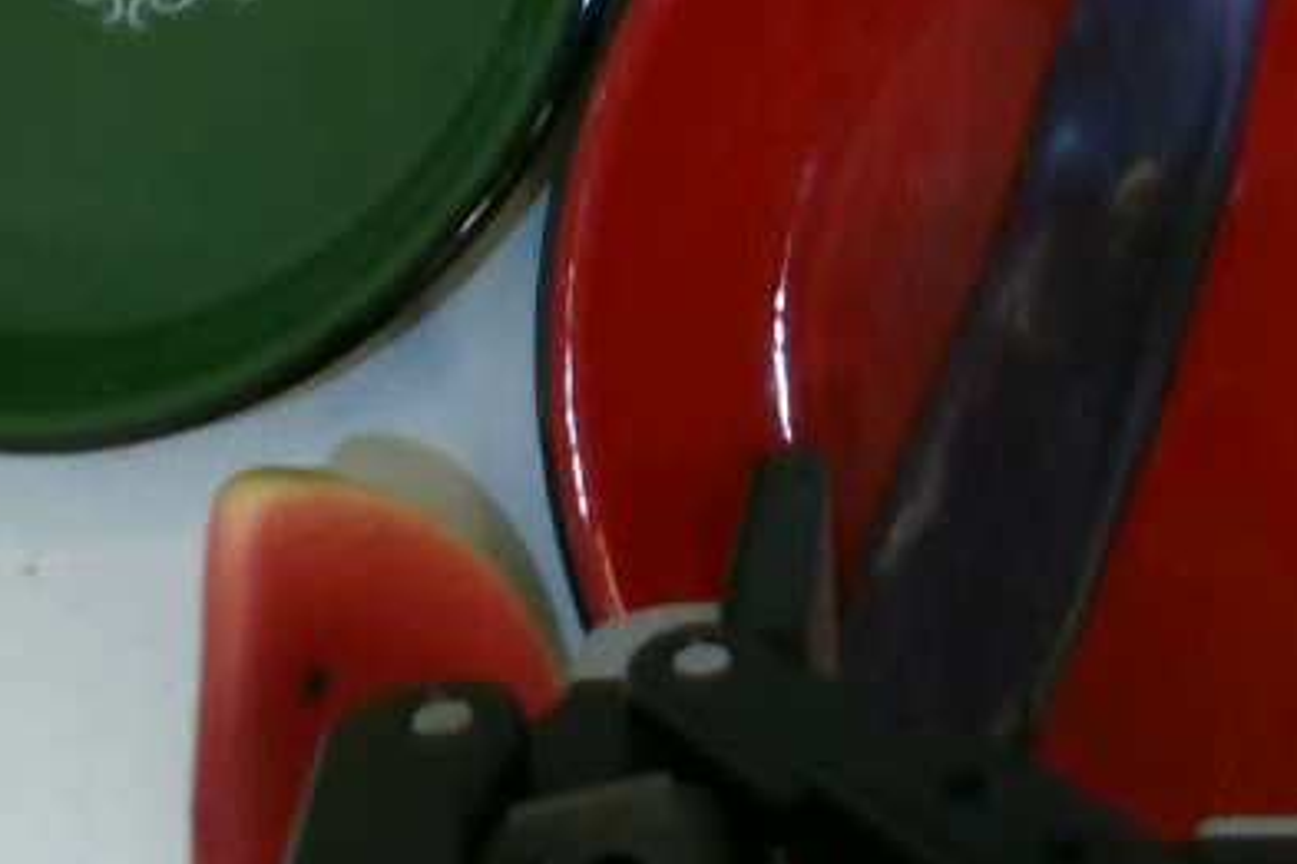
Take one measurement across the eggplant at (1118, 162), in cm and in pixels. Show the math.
True size ≈ 2.9 cm
Edges: (1037, 135), (1219, 197)
Apparent size = √((1219 - 1037)² + (197 - 135)²) = 192 px
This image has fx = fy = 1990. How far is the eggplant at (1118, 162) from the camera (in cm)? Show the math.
Distance = focal length · true size / apparent size = 1990 · 2.9 / 192 = 30.1 cm
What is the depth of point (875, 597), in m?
0.305
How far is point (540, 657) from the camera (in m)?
0.335
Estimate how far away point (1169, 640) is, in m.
0.332
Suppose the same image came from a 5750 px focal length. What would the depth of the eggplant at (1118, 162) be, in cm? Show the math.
Distance = focal length · true size / apparent size = 5750 · 2.9 / 192 = 86.8 cm
